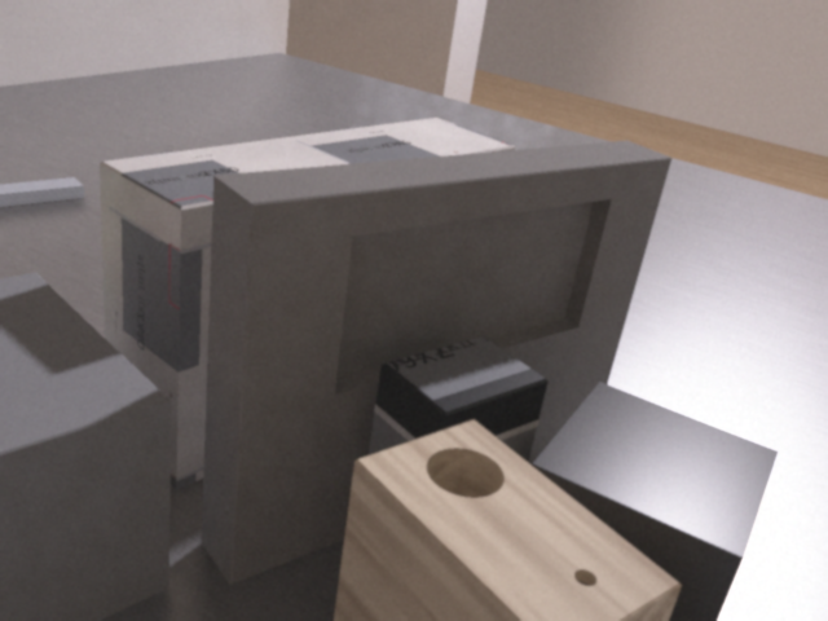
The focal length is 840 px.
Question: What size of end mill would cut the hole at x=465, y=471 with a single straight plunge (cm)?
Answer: 1.9

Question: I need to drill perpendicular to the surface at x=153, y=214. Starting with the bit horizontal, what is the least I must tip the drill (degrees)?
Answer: 0

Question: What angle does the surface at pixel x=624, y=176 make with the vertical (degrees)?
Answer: 0

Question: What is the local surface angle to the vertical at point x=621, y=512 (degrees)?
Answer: 0

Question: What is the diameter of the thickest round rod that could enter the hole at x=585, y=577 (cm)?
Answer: 0.5

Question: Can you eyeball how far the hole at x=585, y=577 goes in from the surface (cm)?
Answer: 0.3

